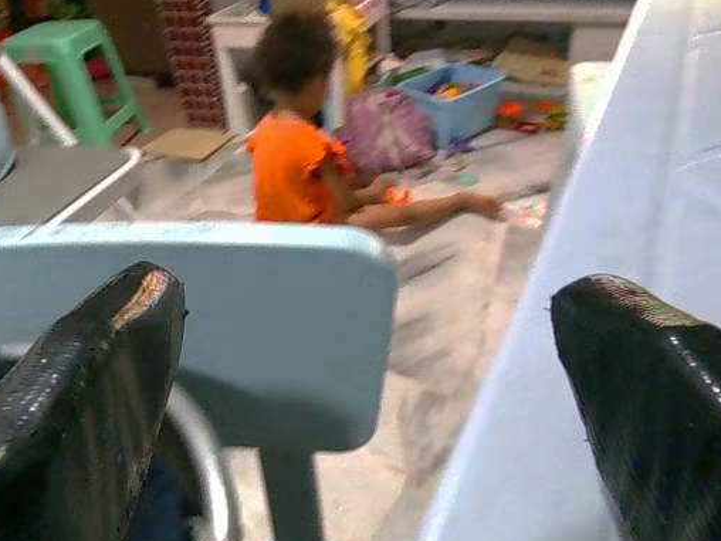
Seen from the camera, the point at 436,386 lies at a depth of 1079 millimetres.
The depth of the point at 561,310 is 103 millimetres.
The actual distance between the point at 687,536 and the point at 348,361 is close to 331 millimetres.
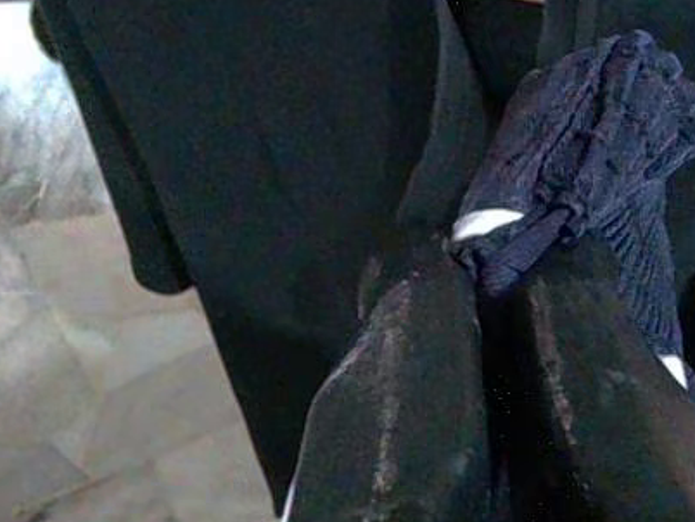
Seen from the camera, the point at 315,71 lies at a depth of 275 millimetres.
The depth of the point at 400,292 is 72 millimetres.
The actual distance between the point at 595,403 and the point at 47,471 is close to 1010 millimetres.
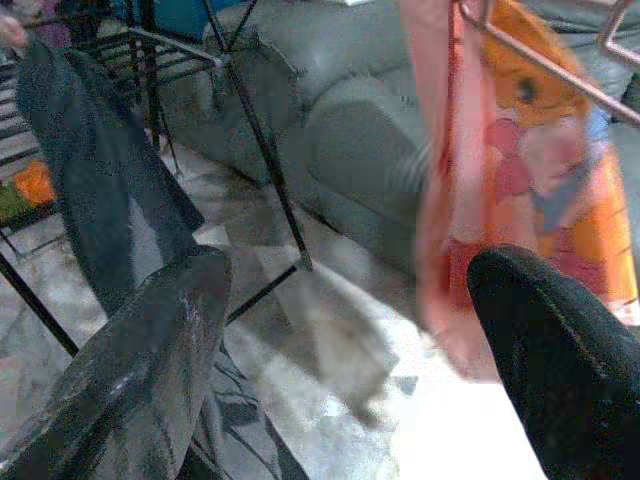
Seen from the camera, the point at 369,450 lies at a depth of 778 millimetres.
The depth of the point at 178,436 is 72 millimetres.
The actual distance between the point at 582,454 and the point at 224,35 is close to 982 millimetres.
